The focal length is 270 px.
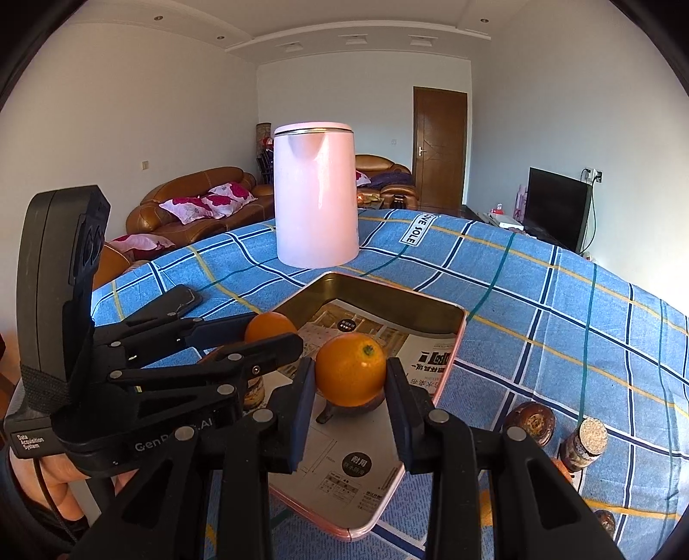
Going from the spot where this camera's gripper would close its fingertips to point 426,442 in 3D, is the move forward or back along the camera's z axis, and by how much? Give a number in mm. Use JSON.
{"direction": "back", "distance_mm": 60}

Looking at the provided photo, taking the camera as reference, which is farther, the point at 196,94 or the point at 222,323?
the point at 196,94

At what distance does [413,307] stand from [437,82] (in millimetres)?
4542

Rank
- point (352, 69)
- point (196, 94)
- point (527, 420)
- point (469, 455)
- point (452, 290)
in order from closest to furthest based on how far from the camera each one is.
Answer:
point (469, 455) < point (527, 420) < point (452, 290) < point (196, 94) < point (352, 69)

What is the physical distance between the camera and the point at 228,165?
10.407 ft

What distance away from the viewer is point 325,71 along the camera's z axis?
10.096 feet

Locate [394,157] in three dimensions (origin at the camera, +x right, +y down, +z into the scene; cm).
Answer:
(74.1, -219.4, 373.6)

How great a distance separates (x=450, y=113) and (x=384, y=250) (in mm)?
4270

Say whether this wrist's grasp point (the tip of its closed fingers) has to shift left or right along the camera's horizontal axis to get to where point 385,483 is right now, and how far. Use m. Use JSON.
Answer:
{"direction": "right", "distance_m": 0.022}

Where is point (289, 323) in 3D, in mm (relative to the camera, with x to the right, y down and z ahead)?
(-38, 18, 171)

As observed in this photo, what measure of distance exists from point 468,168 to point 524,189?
7.305ft

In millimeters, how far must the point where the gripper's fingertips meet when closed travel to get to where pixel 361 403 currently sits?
23

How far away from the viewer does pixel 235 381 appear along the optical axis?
0.103 metres

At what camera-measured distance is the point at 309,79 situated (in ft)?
10.398

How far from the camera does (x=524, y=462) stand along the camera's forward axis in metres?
0.050

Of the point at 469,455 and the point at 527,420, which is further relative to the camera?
the point at 527,420

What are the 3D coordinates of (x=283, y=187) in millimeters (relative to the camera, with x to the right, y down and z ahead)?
(-92, -157, 348)

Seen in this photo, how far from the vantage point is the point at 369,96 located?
127.87 inches

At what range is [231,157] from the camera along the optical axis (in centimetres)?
319.3

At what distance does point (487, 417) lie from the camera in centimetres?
16.8

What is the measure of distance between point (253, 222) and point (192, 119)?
1.746 metres

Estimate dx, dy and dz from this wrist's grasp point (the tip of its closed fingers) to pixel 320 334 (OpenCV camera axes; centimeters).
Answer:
(-2.8, 0.1, 12.9)

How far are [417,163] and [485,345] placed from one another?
4271 mm

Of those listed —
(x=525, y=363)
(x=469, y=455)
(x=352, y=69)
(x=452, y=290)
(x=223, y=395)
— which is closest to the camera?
(x=469, y=455)

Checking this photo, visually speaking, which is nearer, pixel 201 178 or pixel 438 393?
pixel 438 393

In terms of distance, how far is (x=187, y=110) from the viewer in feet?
7.061

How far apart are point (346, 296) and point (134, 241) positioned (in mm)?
1407
